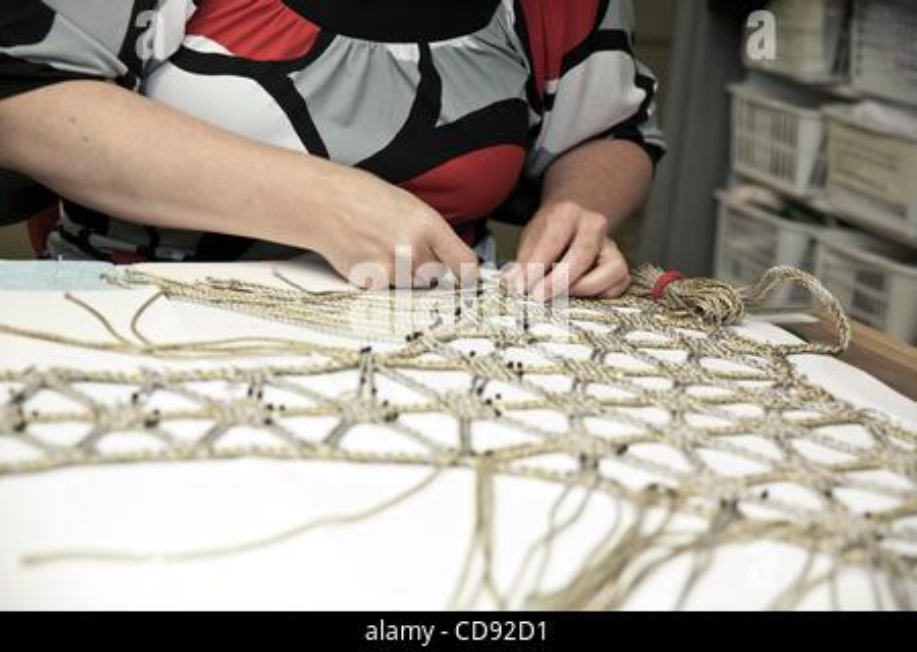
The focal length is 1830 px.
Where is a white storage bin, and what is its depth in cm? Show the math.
Position in the image: (763, 247)
Opposite edges: (718, 219), (812, 272)
Size in the image = √((812 − 718)² + (272 − 219)²) = 108 px
Actual size ≈ 17.0 cm
Depth = focal length × actual size / size in the image = 1830 × 17.0 / 108 = 288.1 cm
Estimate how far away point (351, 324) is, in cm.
132.6
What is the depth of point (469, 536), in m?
1.042
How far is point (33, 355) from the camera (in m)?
1.200
